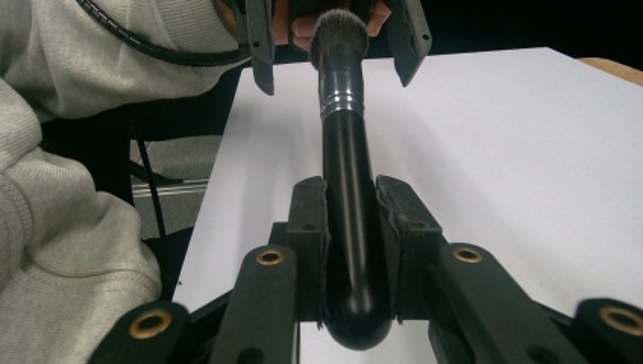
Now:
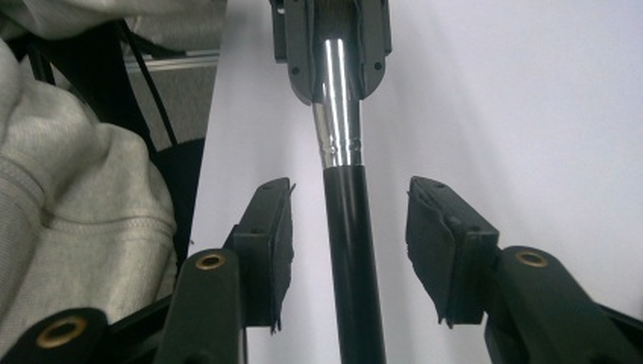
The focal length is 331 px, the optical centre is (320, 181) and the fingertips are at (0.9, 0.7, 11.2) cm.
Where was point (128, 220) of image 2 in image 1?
[112, 273]
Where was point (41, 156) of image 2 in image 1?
[41, 187]
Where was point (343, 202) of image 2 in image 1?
[342, 177]
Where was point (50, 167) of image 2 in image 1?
[47, 201]
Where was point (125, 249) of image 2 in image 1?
[104, 299]
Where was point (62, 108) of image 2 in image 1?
[71, 165]
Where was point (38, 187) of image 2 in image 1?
[30, 215]
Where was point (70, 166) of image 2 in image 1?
[65, 209]
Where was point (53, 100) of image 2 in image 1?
[63, 159]
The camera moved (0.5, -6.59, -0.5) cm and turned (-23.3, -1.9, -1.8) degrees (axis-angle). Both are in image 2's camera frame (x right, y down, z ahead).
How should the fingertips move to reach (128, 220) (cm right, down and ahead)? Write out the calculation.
In image 1: (112, 273)
Lens distortion: small
Corrected for the turn = (112, 273) rotated by (23.3, 1.9, 1.8) degrees = (131, 129)
Shift in y = 129 - 220 = -91 px
Pixels from centre = 129 - 181 = -52 px
Depth = (focal length · move down - pixels from centre · move ahead) / shift = (331 · (-6.59) - (-52) · (-0.5)) / (-91) = (-2181.29 - 26) / (-91) = -2207.29 / (-91) = 24.3 cm
Right of the camera ≈ -14.3 cm
Down from the camera ≈ 2.9 cm
Offset = (right, down, depth) - fingertips = (-14.3, 2.9, 24.3) - (0.9, 0.7, 11.2) = (-15.2, 2.2, 13.1) cm
Between the fingers? no
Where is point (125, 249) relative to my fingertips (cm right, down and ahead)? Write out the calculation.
In image 1: (104, 299)
Lens distortion: small
Corrected for the turn = (104, 299) rotated by (23.3, 1.9, 1.8) degrees = (129, 153)
Shift in y = 153 - 249 = -96 px
Pixels from centre = 153 - 181 = -28 px
Depth = (focal length · move down - pixels from centre · move ahead) / shift = (331 · (-6.59) - (-28) · (-0.5)) / (-96) = (-2181.29 - 14) / (-96) = -2195.29 / (-96) = 22.9 cm
Right of the camera ≈ -13.7 cm
Down from the camera ≈ 4.7 cm
Offset = (right, down, depth) - fingertips = (-13.7, 4.7, 22.9) - (0.9, 0.7, 11.2) = (-14.6, 4.0, 11.7) cm
Between the fingers? no
